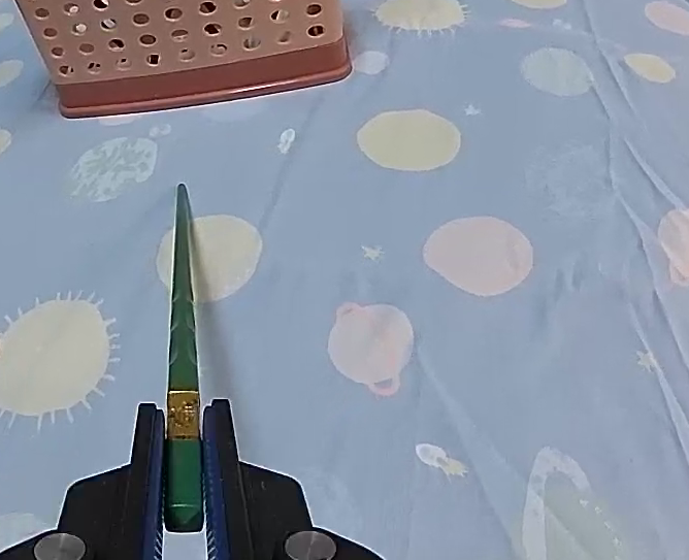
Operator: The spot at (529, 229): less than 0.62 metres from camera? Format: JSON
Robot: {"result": true}
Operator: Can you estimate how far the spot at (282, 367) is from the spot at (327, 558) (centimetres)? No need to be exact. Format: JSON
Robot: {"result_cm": 18}
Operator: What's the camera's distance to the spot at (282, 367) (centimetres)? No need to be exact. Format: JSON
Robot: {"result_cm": 25}
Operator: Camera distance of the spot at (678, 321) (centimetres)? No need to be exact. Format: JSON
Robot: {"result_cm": 25}
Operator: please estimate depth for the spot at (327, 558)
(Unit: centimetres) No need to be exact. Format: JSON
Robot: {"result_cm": 7}
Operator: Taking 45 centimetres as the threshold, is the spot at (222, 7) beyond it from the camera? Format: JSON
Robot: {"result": false}
